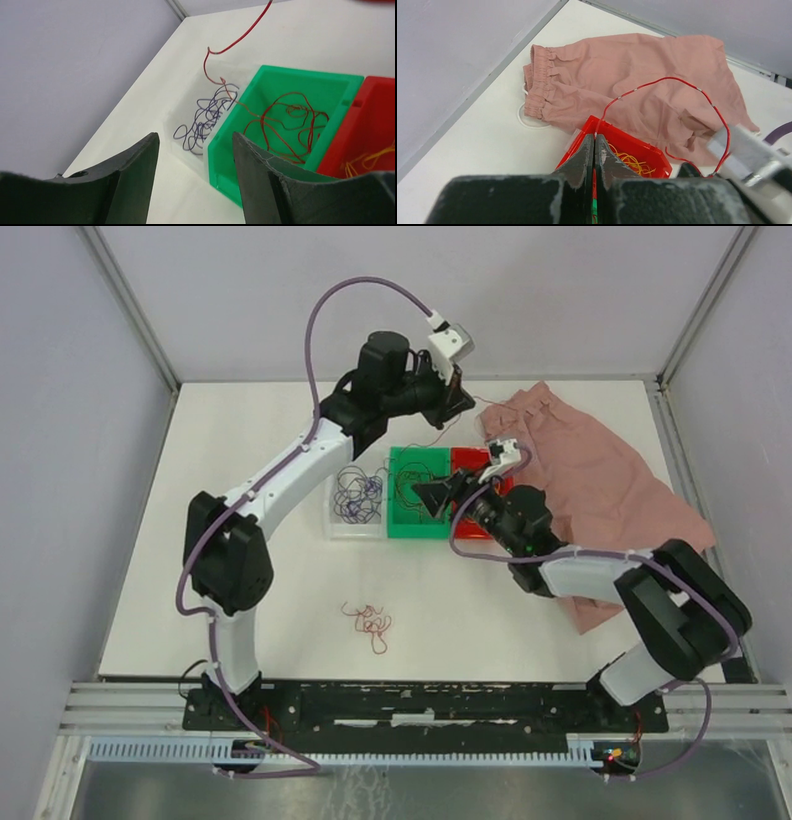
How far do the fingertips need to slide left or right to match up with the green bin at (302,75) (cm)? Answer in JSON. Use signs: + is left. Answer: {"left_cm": -12.9}
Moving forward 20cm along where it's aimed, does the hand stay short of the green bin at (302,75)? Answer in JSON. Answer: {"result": false}
